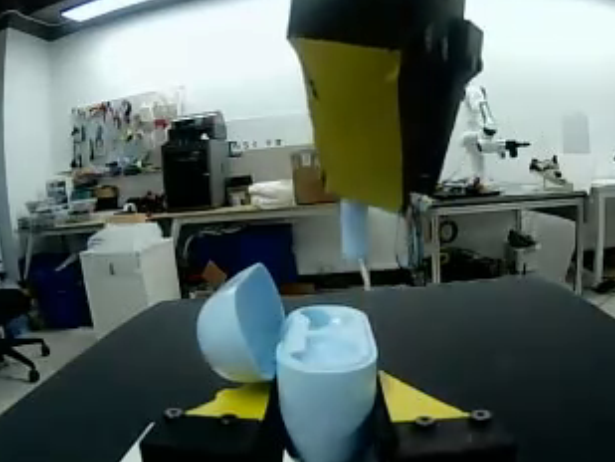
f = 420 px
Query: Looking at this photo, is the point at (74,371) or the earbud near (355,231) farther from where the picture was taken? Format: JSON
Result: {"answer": "point at (74,371)"}
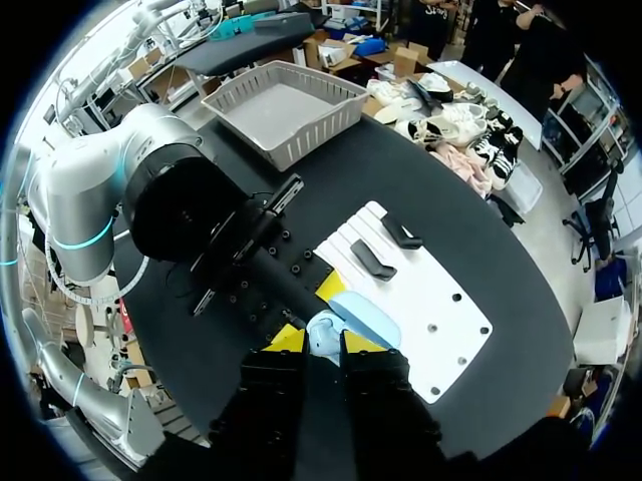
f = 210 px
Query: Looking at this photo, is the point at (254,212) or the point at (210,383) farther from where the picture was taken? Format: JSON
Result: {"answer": "point at (210,383)"}
